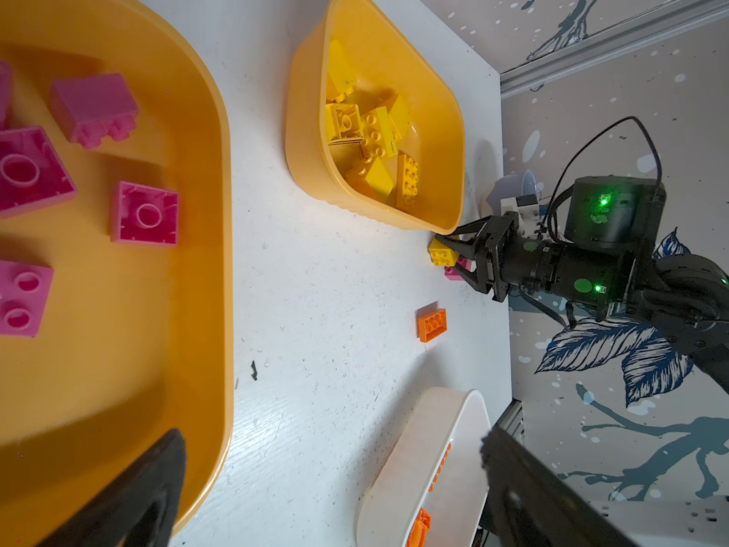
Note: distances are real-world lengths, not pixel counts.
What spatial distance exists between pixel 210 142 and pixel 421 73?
10.34 inches

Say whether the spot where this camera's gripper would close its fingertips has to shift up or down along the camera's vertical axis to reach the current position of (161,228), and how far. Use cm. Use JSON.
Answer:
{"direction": "up", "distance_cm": 7.5}

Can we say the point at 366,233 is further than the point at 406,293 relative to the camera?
No

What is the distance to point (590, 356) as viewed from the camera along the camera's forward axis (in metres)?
0.722

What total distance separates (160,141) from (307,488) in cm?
30.6

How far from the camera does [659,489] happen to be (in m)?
0.678

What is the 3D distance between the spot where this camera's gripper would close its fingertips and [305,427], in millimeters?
222

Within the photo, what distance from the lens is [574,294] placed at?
0.354 m

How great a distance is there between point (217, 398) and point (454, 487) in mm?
439

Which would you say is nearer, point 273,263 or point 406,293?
point 273,263

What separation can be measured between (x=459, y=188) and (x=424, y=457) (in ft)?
0.999

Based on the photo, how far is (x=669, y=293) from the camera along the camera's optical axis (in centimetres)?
30.0

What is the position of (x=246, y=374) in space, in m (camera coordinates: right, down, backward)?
(-0.098, 0.077, -0.245)

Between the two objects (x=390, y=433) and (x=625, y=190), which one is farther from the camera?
(x=390, y=433)

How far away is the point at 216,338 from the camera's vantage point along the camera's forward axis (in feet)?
0.552

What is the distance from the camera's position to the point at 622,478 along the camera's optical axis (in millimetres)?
713

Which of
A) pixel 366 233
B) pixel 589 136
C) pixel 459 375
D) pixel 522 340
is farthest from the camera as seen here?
pixel 522 340

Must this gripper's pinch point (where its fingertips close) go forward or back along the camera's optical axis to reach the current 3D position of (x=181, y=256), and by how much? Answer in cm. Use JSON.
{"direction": "forward", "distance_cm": 9.8}

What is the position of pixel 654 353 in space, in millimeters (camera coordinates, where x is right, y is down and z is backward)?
(552, 144, -656)

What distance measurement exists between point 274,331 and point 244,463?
0.331ft

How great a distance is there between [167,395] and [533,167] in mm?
817

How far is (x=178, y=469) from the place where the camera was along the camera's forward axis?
3.41 inches

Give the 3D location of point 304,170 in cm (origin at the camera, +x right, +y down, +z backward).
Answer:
(-5.2, -8.2, -25.3)

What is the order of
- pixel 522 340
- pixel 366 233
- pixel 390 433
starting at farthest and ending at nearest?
pixel 522 340
pixel 390 433
pixel 366 233

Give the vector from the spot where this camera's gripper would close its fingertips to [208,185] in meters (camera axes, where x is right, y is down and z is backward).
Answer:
(-0.081, -0.097, -0.076)

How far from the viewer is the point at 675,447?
653mm

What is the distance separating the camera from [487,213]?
0.605 meters
